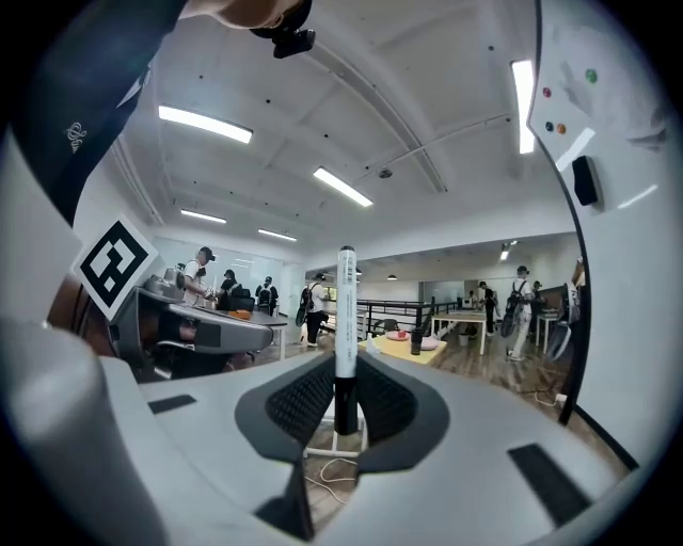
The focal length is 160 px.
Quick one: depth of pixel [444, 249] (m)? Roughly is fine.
2.8 m

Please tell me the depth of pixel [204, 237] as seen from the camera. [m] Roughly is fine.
4.0 m

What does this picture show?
A wide fisheye view from a gripper holding an upright white and black marker, in a bright room with people, tables and a whiteboard.

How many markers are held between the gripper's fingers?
There is one marker.

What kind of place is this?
A large indoor workspace with a white ceiling

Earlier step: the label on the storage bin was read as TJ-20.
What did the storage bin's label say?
TJ-20

